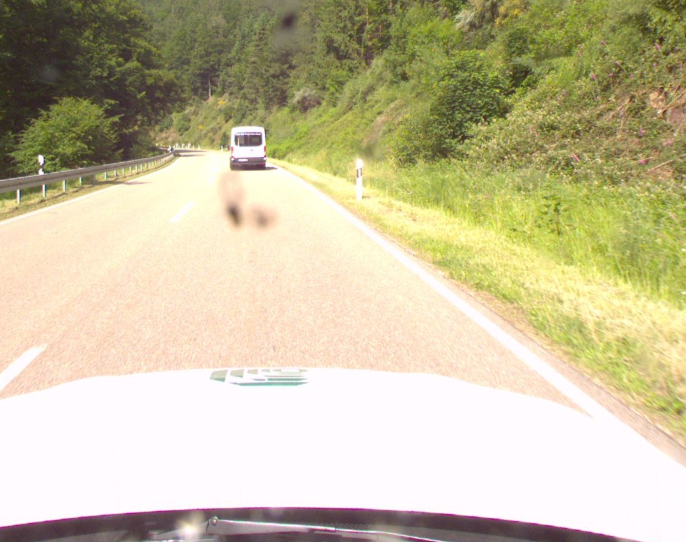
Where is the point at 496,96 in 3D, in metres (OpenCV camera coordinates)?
(4.95, -5.64, 20.05)

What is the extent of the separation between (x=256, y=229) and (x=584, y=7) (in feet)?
48.5

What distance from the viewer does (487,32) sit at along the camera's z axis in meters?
35.1

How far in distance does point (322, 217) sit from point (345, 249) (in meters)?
3.53

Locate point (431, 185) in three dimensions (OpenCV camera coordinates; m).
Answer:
(2.15, -2.15, 15.68)

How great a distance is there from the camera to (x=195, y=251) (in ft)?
27.9

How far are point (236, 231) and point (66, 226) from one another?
3.56 meters

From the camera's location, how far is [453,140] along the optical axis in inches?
771

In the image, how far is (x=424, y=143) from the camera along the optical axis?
73.8 ft

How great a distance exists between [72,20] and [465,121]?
53573mm

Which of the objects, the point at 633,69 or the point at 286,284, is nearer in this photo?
the point at 286,284

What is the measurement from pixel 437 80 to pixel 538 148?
6.17m

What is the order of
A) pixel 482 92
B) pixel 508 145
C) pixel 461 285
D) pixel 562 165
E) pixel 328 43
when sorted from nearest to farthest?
1. pixel 461 285
2. pixel 562 165
3. pixel 508 145
4. pixel 482 92
5. pixel 328 43

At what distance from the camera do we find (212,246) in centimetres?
895

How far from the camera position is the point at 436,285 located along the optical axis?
676 cm

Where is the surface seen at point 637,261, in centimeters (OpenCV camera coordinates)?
(322, -18, 749)

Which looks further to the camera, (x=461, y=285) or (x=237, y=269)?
(x=237, y=269)

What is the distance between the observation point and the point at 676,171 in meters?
11.9

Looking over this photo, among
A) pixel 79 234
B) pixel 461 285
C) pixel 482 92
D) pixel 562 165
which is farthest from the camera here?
pixel 482 92

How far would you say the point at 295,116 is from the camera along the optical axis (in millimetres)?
76349

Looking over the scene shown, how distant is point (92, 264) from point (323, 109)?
57.9 metres

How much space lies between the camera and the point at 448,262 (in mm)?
7967

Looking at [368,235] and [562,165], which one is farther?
[562,165]
